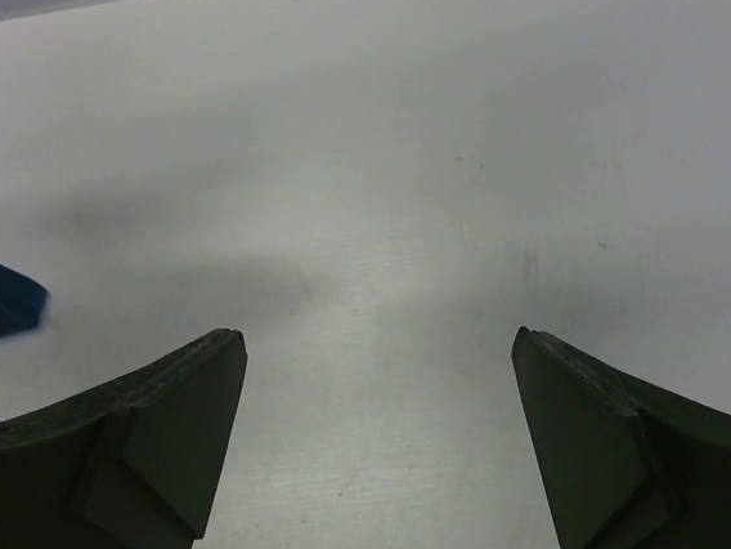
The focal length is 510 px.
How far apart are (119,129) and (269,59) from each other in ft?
0.45

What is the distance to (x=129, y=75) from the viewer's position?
412 millimetres

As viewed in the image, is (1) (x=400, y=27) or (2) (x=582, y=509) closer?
(2) (x=582, y=509)

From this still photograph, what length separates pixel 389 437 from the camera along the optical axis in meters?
0.38

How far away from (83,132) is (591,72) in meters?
0.40

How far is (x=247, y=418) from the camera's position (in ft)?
1.29

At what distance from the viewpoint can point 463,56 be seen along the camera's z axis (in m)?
0.37

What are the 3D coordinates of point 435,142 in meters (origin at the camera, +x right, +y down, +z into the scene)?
(0.052, -0.098, 0.376)

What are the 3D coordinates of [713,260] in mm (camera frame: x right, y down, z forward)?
(245, -9, 346)

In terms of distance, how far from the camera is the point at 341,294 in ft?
1.26

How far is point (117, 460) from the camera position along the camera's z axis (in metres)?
0.08

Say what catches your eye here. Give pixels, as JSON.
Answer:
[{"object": "navy cloth", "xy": [3, 311]}]

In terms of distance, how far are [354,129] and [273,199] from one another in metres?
0.08

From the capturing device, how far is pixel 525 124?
0.37m

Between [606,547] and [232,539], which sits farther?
[232,539]

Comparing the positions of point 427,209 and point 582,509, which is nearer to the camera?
point 582,509

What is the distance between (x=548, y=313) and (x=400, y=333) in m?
0.11

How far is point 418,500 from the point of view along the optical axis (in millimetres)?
374
